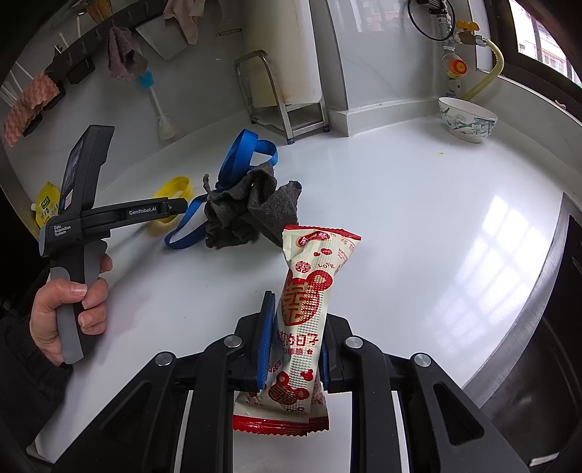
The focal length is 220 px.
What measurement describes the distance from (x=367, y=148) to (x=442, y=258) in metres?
0.201

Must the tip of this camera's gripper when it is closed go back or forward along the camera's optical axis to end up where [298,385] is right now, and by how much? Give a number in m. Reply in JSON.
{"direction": "back", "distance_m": 0.054}

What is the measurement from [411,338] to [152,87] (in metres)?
0.592

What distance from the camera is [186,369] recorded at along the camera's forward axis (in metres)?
0.067

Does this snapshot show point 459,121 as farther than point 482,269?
Yes

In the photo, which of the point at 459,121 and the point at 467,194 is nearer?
the point at 467,194

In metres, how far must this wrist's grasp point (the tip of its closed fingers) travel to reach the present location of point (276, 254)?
0.070

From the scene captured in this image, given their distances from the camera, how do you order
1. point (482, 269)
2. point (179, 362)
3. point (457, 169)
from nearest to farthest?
point (179, 362), point (482, 269), point (457, 169)

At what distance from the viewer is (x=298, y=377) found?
76 millimetres

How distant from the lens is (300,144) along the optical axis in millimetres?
330

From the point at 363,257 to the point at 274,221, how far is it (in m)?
0.075

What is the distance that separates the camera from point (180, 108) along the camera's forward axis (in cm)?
38.4

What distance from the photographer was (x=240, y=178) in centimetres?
19.0

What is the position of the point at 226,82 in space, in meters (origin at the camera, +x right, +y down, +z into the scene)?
(-0.150, -0.375, 0.388)

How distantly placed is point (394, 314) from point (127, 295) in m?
0.261

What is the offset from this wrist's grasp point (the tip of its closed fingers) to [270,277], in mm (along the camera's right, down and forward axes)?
(-18, -13, 47)

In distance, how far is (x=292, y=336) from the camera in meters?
0.082

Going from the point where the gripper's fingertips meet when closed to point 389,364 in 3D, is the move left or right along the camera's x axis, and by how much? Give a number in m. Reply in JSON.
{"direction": "right", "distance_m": 0.035}

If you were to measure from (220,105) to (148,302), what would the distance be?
452mm

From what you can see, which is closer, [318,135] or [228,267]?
[228,267]

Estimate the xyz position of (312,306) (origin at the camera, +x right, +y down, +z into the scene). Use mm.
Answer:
(8, 24, 88)

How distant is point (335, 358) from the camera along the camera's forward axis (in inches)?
2.89

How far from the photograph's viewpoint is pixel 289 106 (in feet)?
0.956

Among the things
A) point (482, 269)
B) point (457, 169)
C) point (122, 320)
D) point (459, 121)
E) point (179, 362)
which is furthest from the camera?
point (459, 121)

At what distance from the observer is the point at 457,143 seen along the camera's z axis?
26.3 cm

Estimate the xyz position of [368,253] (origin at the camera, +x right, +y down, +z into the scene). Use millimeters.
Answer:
(61, 4, 171)

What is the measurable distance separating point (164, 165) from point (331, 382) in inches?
21.60
